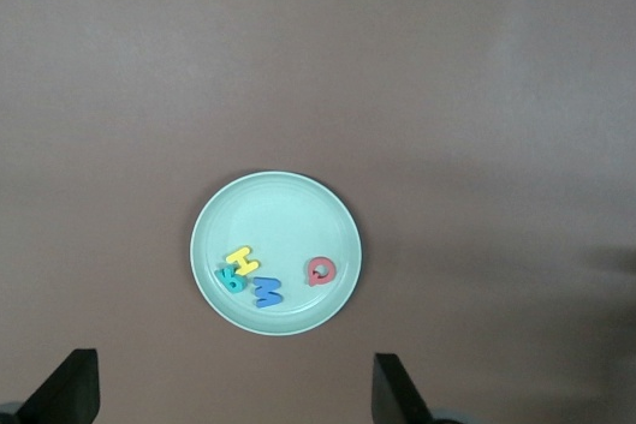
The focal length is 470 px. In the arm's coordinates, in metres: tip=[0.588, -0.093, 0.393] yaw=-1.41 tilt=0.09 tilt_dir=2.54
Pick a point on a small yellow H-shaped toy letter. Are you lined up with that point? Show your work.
Small yellow H-shaped toy letter: at (247, 267)
Going straight down, the gripper lands at: (279, 201)
Gap right in the image: about -0.040 m
Gap up in the image: about -0.081 m
Image right, in the arm's axes = (cos(yaw), sin(yaw)) = (cos(-1.41), sin(-1.41)) = (0.160, -0.987)
Image up, in the arm's axes = (-sin(yaw), cos(yaw)) = (0.987, 0.160)
Move = gap right * image right + gap up * image up = -0.040 * (0.160, -0.987) + (-0.081) * (0.987, 0.160) = (-0.086, 0.027) m
New position = tip + move = (0.588, -0.093) + (-0.086, 0.027) = (0.502, -0.066) m
Distance to move = sqrt((-0.086)^2 + 0.027^2) = 0.090 m
Lined up (within 0.02 m)? 0.090 >= 0.02, so no
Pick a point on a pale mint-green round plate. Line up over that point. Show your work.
Pale mint-green round plate: at (279, 214)
Going straight down, the gripper lands at: (279, 201)
Gap right in the image: about 0.000 m
Gap up in the image: about -0.016 m
Image right, in the arm's axes = (cos(yaw), sin(yaw)) = (cos(-1.41), sin(-1.41)) = (0.160, -0.987)
Image up, in the arm's axes = (-sin(yaw), cos(yaw)) = (0.987, 0.160)
Move = gap right * image right + gap up * image up = 0.000 * (0.160, -0.987) + (-0.016) * (0.987, 0.160) = (-0.016, -0.003) m
New position = tip + move = (0.588, -0.093) + (-0.016, -0.003) = (0.572, -0.096) m
Distance to move = sqrt((-0.016)^2 + (-0.003)^2) = 0.016 m
Already lined up (within 0.02 m)? 0.016 < 0.02, so yes
